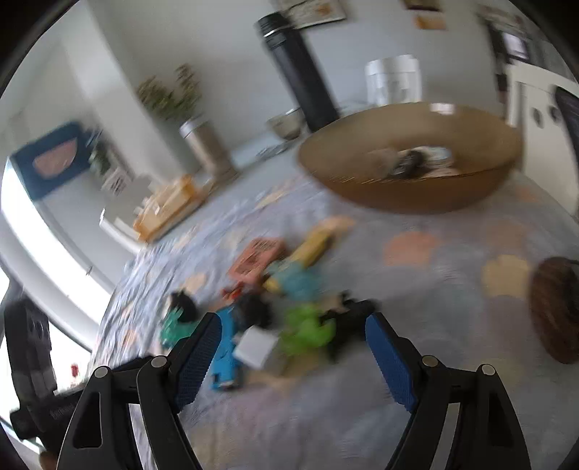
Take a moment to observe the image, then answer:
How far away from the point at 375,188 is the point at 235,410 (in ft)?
0.635

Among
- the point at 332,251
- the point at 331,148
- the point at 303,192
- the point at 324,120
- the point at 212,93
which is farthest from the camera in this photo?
the point at 212,93

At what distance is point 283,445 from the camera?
0.106 m

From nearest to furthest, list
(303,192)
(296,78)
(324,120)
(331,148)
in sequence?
(331,148)
(303,192)
(296,78)
(324,120)

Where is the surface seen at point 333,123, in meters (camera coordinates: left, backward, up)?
(-0.062, -0.284, 0.197)

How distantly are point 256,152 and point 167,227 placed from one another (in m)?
0.360

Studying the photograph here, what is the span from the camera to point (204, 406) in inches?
5.75

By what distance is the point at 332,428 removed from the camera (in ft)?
0.345

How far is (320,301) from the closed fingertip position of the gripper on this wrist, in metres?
0.054

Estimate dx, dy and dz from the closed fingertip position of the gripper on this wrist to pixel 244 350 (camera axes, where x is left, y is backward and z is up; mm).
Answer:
(34, -13, -29)

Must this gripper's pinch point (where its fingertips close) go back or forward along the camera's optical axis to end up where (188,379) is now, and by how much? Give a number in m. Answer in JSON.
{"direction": "back", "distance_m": 0.059}

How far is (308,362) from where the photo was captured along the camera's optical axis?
0.145 m

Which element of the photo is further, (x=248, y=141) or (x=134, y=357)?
(x=248, y=141)

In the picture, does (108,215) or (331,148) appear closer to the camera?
(331,148)

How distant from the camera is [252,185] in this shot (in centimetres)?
43.2

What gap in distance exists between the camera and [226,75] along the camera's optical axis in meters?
0.697

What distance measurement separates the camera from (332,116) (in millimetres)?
501

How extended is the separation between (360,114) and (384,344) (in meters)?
0.335

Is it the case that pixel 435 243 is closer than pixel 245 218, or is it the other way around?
pixel 435 243

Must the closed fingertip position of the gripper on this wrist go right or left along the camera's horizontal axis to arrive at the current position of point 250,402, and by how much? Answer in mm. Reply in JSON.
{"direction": "left", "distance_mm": 32}

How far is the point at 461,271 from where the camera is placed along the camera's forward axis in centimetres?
13.5

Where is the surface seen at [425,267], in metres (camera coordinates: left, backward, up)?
(-0.106, -0.155, -0.008)

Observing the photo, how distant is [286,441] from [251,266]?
0.159 m

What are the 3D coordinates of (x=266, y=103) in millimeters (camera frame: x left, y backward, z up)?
(110, -820, 684)

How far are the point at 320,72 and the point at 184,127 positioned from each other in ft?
1.181

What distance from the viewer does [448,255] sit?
0.151m

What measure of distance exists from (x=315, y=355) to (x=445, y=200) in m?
0.147
